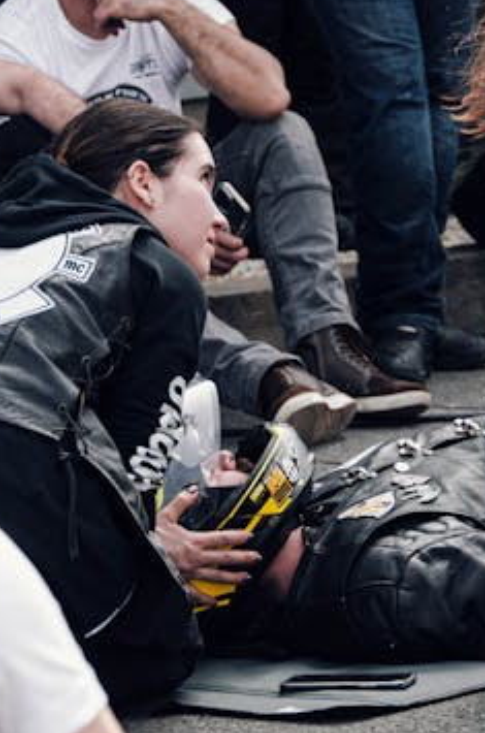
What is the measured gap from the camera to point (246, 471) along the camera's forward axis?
5.21 metres

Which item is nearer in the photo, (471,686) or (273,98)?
(471,686)

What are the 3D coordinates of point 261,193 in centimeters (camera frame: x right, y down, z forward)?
(5, -45, 691)

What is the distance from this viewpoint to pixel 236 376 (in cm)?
650

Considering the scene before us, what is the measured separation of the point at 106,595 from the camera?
4521mm

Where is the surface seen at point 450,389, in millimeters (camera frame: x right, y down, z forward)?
(554, 60, 7074)

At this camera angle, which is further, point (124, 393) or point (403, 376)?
point (403, 376)

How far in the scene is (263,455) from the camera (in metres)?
5.14

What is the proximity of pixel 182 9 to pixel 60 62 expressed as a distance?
13.7 inches

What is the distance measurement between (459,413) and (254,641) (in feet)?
5.32

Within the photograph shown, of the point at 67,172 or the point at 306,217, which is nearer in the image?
the point at 67,172

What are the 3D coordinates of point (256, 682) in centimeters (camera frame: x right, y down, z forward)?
(3, 59, 495)

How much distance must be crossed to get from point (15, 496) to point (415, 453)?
1.21 metres

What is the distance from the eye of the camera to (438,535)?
504cm

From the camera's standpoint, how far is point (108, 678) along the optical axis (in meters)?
4.68

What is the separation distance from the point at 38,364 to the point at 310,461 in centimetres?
84

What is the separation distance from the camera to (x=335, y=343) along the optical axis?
6769 millimetres

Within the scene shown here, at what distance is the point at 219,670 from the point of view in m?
5.09

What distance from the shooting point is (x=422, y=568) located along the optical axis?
495 cm

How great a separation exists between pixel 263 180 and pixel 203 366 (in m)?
0.59

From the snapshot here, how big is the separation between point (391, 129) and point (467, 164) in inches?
39.9
